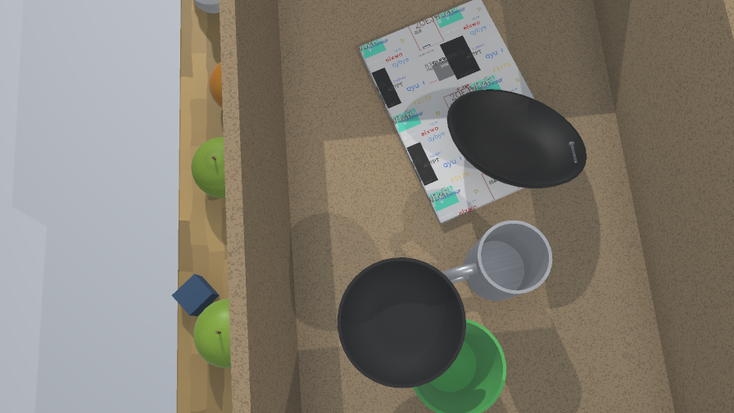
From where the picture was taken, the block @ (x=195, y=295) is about 598 millimeters away.
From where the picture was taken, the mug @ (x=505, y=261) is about 612 millimeters away.
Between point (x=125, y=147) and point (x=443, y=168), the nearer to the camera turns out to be point (x=443, y=168).
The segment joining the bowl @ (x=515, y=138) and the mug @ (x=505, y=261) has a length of 135 millimeters.
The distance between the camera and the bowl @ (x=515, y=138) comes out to 627 millimeters.
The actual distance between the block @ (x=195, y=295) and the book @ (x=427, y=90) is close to 339 millimeters.
